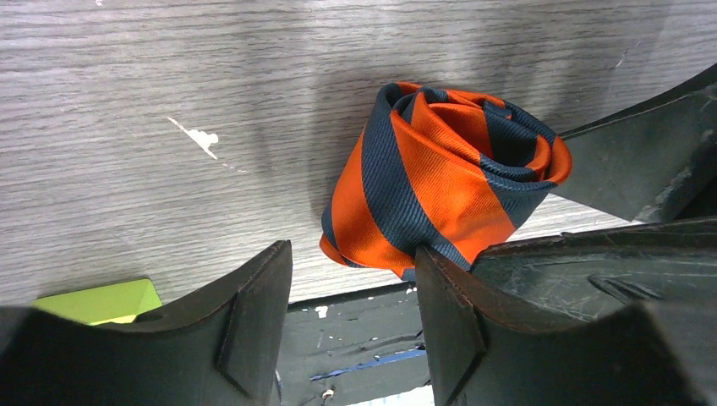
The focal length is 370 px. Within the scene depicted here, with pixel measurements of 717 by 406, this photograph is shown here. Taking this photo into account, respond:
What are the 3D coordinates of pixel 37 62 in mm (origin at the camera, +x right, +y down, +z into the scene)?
(-107, -48, 121)

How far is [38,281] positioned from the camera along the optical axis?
0.531ft

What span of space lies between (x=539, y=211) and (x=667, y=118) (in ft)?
0.257

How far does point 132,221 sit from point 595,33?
0.721 feet

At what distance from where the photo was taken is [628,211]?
6.68 inches

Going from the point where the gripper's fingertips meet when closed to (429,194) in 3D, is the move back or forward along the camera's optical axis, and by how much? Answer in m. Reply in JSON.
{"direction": "back", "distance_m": 0.031}

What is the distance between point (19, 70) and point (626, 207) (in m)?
0.248

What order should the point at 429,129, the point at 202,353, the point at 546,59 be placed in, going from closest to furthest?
the point at 202,353 < the point at 429,129 < the point at 546,59

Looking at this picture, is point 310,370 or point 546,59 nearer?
point 546,59

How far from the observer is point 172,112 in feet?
0.454

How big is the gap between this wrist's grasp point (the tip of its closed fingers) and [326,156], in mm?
43

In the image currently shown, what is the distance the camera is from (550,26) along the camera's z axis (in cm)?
15.4

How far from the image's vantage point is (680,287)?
9.2 centimetres

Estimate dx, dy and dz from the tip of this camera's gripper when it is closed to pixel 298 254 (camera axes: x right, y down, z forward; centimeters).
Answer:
(-2.8, 0.7, 3.8)

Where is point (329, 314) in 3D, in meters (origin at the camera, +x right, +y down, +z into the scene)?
(-0.017, 0.064, 0.215)

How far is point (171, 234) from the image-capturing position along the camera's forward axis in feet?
0.541

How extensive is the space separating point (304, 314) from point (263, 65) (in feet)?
0.448

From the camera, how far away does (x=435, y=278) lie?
0.108m

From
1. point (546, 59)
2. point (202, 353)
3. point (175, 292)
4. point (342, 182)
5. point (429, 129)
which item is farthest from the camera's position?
point (175, 292)

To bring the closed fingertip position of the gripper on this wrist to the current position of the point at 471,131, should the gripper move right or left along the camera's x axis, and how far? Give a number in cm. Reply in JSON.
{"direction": "right", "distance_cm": 4.5}

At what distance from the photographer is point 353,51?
0.465ft

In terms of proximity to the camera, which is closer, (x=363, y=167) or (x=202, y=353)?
(x=202, y=353)

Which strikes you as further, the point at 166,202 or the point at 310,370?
the point at 310,370

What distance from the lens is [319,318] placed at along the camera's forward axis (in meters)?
0.214

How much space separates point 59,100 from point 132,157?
0.029m

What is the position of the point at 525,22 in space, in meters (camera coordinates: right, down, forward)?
(0.070, -0.076, 0.151)
